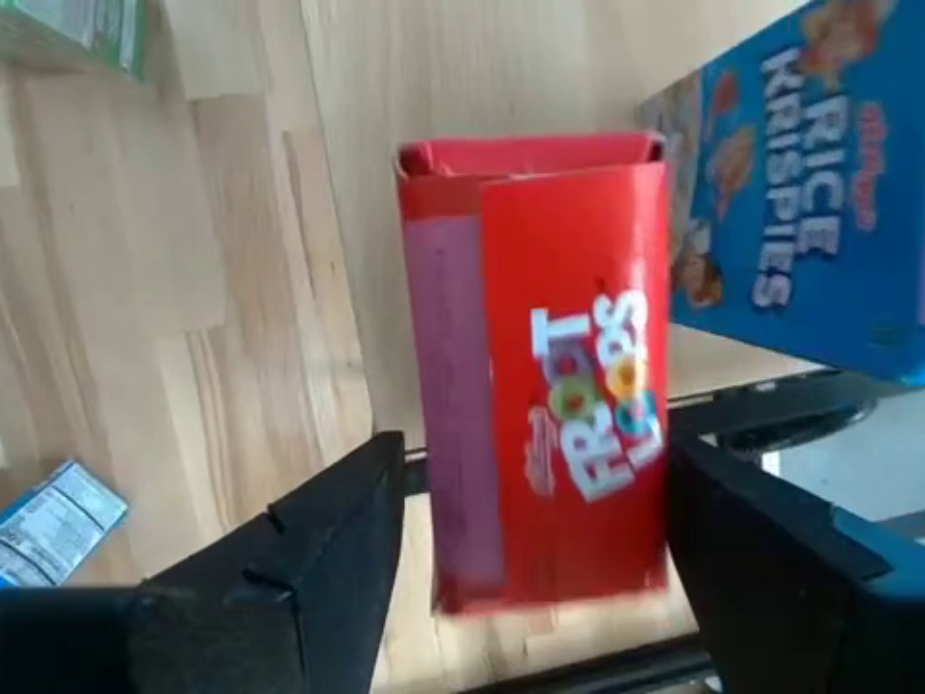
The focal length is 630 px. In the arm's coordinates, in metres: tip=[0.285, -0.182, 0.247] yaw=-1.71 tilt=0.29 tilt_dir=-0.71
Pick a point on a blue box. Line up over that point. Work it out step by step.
Blue box: pixel (852, 193)
Spot straight below the gripper: (537, 454)
Error right in the image ≈ 0.061 m
Error up in the image ≈ 0.047 m
Image right, in the arm's axes = (cos(yaw), sin(yaw)) = (cos(-1.71), sin(-1.71)) = (-0.139, -0.990)
Image up, in the arm's axes = (-sin(yaw), cos(yaw)) = (0.990, -0.139)
Move = error right · image right + error up · image up = 0.061 · (-0.139, -0.990) + 0.047 · (0.990, -0.139) = (0.038, -0.067) m
New position = tip + move = (0.285, -0.182) + (0.038, -0.067) = (0.323, -0.249) m
Length of the move = √(0.038² + (-0.067)²) = 0.077 m
Already lined up (within 0.02 m)? 0.077 ≥ 0.02, so no
